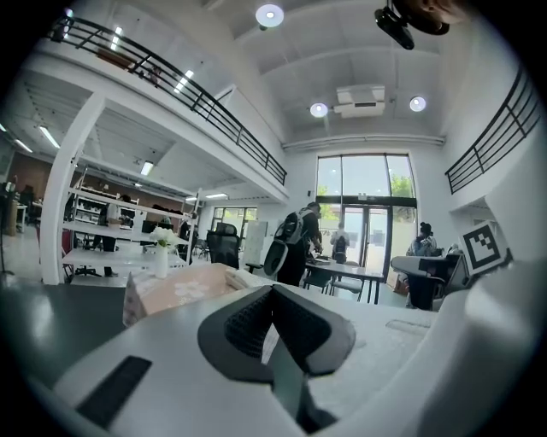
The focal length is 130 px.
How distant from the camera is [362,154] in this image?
3.814 meters

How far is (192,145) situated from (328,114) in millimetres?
4259

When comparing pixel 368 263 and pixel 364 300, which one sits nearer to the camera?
pixel 364 300

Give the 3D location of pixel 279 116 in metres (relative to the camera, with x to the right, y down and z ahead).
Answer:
(0.273, -3.771, 3.917)

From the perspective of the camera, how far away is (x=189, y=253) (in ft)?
6.356

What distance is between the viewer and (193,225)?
1.965 meters

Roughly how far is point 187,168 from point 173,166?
40.7cm

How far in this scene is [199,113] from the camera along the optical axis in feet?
5.918

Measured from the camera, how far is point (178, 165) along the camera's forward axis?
2.847 meters

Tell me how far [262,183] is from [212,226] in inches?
139.00

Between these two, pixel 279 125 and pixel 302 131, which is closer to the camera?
pixel 279 125

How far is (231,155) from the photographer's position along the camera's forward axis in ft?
7.900

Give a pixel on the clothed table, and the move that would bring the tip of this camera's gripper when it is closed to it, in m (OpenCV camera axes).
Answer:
(175,289), offset (-0.453, 0.265, 0.363)

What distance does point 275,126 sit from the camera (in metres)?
3.928

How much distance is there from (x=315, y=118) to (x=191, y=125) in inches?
170.53

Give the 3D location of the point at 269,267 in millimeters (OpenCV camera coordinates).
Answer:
(-32, 559, 1492)

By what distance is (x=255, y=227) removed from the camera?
14.901 ft
